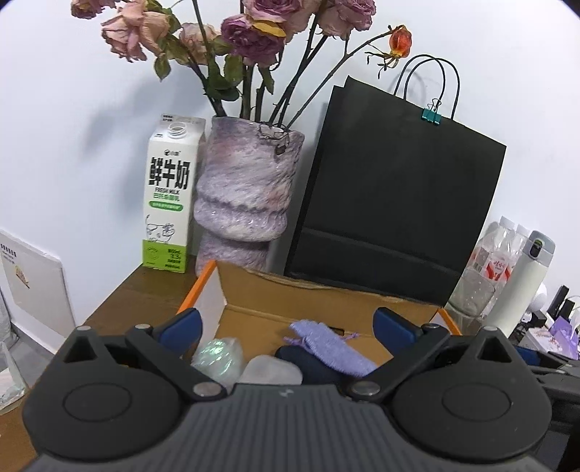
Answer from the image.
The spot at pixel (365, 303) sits 14 in from the camera.
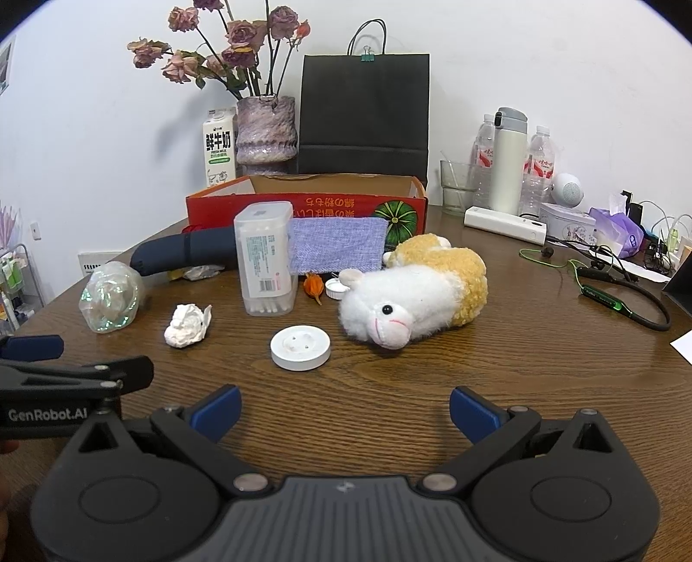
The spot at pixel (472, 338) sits 9 in from the camera.
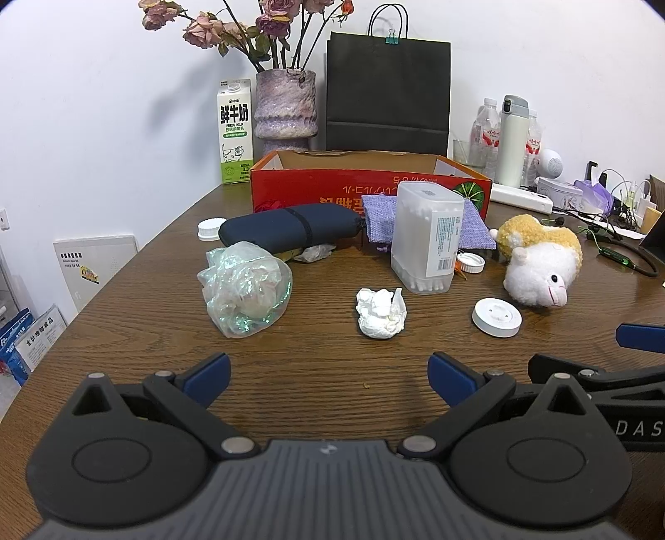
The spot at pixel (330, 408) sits 6 in from the camera.
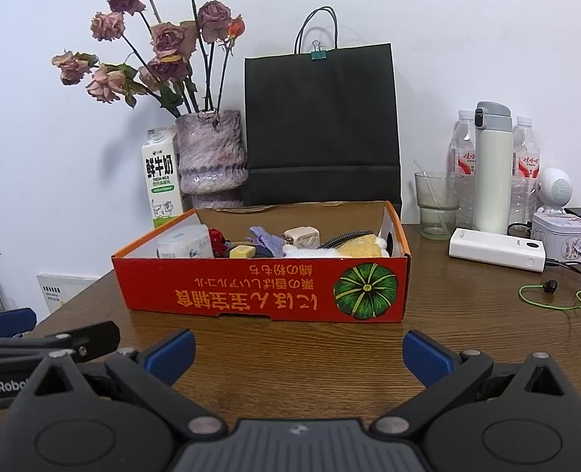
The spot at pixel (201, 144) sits 21 in from the camera.
